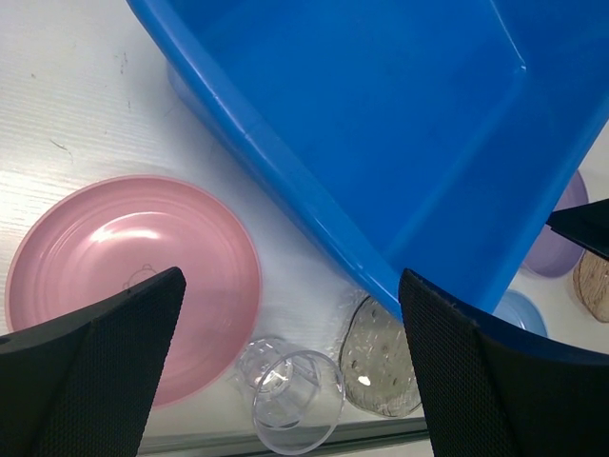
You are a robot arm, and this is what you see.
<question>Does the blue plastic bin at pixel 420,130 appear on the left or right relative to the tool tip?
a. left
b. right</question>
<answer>b. right</answer>
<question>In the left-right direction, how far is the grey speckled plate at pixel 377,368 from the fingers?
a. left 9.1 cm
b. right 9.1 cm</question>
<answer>b. right 9.1 cm</answer>
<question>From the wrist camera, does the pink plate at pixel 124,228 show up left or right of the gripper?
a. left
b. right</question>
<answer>a. left</answer>
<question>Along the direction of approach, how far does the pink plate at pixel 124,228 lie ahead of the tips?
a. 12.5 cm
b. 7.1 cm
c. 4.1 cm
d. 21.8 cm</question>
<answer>a. 12.5 cm</answer>
